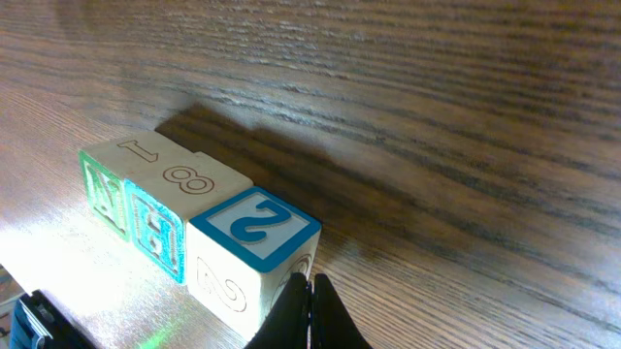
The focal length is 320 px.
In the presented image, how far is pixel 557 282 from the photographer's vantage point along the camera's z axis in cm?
6.9

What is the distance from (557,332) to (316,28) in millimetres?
93

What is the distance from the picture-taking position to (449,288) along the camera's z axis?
0.084 meters

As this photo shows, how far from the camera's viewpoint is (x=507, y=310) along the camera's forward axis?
0.253 feet

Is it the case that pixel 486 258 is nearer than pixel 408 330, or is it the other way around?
pixel 486 258

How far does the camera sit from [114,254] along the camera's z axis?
0.217 m

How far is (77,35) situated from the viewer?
5.83 inches

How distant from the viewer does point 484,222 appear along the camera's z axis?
0.073m

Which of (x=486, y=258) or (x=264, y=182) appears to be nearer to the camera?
(x=486, y=258)

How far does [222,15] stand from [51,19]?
12.3 centimetres

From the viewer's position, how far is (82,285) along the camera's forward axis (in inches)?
11.54

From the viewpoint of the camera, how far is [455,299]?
8.4cm

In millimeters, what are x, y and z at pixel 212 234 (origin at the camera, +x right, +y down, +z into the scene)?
(-26, 17, 87)

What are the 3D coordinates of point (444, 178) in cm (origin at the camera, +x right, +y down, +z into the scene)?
(3.3, 0.1, 7.5)

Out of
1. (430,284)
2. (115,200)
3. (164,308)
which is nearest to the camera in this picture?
(430,284)

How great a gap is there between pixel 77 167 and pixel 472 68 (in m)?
0.230

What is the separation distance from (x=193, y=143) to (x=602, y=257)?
12.5cm

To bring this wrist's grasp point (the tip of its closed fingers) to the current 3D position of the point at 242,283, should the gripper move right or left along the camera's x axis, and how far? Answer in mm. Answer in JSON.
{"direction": "left", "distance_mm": 17}

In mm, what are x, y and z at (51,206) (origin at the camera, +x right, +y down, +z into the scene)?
(-216, 28, 263)

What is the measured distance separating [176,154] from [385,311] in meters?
0.092

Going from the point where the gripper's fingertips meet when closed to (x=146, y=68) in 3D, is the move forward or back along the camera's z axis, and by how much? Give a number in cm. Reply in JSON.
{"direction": "forward", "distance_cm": 3.2}

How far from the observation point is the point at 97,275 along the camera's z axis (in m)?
0.257

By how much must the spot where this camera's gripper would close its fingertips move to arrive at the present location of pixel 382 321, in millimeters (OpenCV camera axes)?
(24, 13, 6)

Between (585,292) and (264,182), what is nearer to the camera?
(585,292)

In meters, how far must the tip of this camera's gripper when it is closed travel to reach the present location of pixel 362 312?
0.024

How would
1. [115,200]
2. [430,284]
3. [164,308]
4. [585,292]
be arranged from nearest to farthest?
[585,292]
[430,284]
[115,200]
[164,308]

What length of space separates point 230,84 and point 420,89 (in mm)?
61
